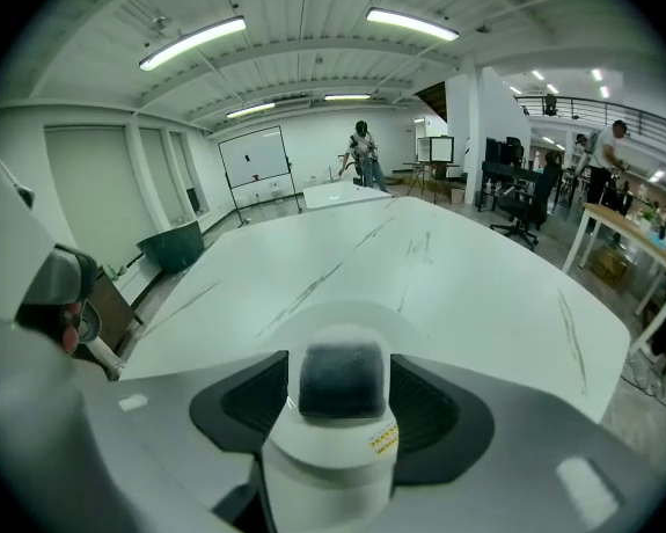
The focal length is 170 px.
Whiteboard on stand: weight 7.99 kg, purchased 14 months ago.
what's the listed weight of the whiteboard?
The whiteboard's listed weight is 7.99 kg.
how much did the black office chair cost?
Can't tell, the photo doesn't show what the chair cost.
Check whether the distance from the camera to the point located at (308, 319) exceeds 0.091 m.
yes
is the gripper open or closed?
I can't tell, since no gripper jaws are clearly visible in this view.
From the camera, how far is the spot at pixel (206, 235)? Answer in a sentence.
The distance from the camera to the spot at pixel (206, 235) is 3.76 m.
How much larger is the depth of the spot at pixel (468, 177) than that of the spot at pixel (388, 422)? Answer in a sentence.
The depth of the spot at pixel (468, 177) exceeds that of the spot at pixel (388, 422) by 2.54 m.
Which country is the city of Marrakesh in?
Marrakesh is in Morocco.
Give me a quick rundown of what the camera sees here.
It's a wide fisheye view of a bright indoor workspace, with a white marble-look table in front and parts of the robot at the bottom. Behind it are a whiteboard on a stand, a second white table and a person standing near it. On the right there's a black office chair, a wooden-topped table and another person, with a railed upper level above.
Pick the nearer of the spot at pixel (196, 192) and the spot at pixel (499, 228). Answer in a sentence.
When the spot at pixel (196, 192) and the spot at pixel (499, 228) are compared by distance to the camera, the closer is the spot at pixel (499, 228).
